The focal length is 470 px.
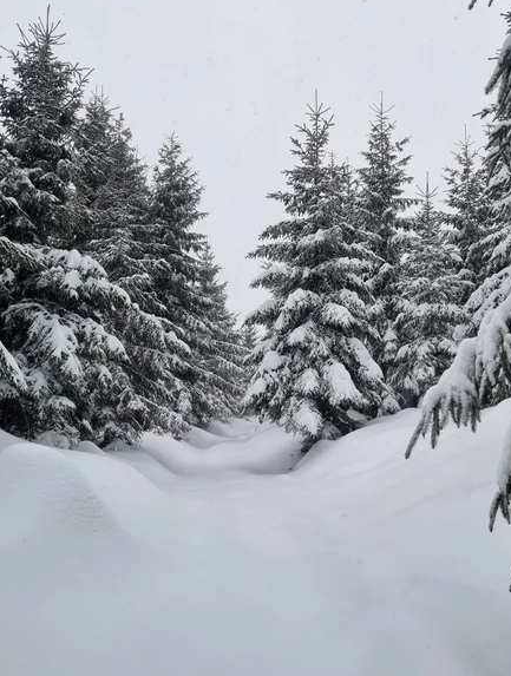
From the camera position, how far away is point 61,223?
36.8 ft

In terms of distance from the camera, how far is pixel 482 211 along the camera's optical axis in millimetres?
19489

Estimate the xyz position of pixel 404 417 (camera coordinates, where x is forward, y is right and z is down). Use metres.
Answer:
(13.87, 4.50, 2.40)

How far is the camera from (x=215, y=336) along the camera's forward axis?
3331 centimetres

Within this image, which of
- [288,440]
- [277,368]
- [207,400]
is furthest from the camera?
[207,400]

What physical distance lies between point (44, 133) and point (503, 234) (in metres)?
12.7

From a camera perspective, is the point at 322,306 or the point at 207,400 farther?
the point at 207,400

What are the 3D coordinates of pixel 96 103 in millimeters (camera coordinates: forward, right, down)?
(17059, -5522, -8170)

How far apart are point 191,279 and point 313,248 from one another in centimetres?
718

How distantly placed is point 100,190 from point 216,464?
9730mm

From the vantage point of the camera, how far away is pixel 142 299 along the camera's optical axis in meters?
14.7

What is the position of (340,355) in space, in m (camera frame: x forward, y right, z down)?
(14.13, 2.59, 0.55)

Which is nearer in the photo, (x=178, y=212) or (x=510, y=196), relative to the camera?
(x=510, y=196)

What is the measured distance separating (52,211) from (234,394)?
32259mm

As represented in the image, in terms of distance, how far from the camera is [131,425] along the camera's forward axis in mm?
14443

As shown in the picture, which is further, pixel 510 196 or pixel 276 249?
pixel 276 249

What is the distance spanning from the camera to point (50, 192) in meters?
11.2

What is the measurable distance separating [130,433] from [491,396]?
12658 millimetres

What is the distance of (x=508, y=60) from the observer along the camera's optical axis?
2604 mm

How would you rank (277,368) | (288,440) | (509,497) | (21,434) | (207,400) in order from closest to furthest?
(509,497), (21,434), (277,368), (288,440), (207,400)

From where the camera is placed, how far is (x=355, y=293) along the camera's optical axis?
49.9 feet

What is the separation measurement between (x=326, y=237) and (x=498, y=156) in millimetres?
10929

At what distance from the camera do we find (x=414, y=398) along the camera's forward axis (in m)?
19.2
